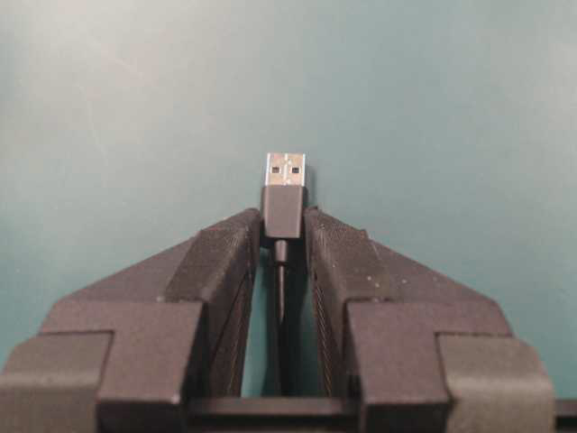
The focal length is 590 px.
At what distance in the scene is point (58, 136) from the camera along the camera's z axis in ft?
0.59

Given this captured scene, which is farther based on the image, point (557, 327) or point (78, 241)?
point (78, 241)

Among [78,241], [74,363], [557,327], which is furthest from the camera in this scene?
[78,241]

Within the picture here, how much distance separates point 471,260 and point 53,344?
0.341ft

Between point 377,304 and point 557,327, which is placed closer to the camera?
point 377,304

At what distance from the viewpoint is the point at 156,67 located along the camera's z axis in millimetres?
187

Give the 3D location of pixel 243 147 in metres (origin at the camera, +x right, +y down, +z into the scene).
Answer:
(-0.012, -0.023, 0.172)

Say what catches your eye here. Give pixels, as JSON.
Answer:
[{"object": "usb cable", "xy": [283, 194]}]

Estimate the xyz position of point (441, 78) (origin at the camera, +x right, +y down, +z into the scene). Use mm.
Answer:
(46, -42, 171)

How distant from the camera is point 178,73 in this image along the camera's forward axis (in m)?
0.19

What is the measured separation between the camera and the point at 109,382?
70mm

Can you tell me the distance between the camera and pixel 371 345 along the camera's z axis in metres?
0.08

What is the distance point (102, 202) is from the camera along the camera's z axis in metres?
0.17

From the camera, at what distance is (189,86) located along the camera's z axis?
0.607 ft

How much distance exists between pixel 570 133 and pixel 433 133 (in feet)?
0.12

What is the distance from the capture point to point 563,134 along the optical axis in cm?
15.6

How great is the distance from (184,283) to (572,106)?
12.1cm
